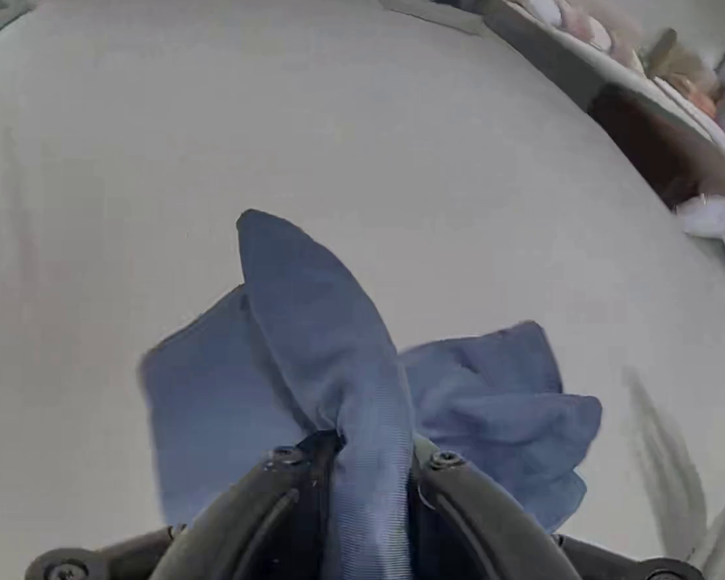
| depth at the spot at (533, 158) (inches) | 20.0 |
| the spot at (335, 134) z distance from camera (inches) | 15.8 |
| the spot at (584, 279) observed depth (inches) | 14.9 |
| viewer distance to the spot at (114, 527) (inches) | 6.1 |
